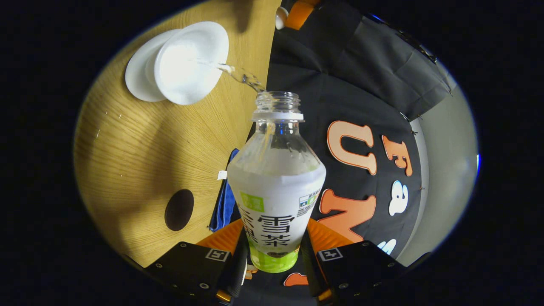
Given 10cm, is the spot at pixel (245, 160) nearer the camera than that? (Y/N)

Y

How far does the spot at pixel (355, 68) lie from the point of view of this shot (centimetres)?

about 51.7cm

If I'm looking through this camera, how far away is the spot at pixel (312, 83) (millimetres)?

about 586mm

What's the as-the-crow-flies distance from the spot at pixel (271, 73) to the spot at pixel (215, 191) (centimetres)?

about 68.7cm

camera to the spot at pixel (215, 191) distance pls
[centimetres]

about 36.9cm

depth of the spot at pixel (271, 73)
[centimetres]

about 60.7cm

